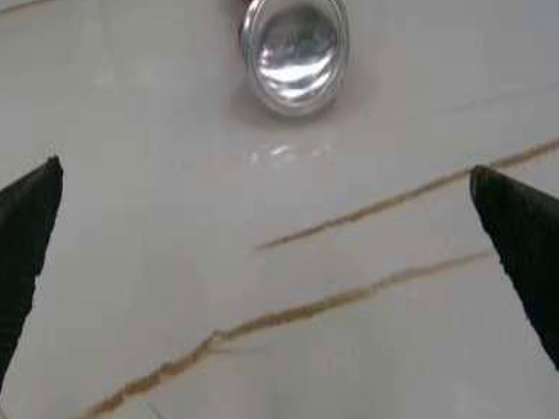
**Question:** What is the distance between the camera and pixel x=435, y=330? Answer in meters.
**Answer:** ~0.196 meters

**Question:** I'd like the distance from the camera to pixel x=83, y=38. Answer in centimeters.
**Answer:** ~30.6 centimeters

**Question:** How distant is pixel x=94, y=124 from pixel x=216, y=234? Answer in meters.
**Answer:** ~0.099 meters

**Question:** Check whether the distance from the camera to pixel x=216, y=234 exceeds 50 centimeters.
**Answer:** No

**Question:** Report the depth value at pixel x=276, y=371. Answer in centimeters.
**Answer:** ~18.7 centimeters

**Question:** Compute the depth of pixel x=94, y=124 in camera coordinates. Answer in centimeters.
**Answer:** ~26.1 centimeters

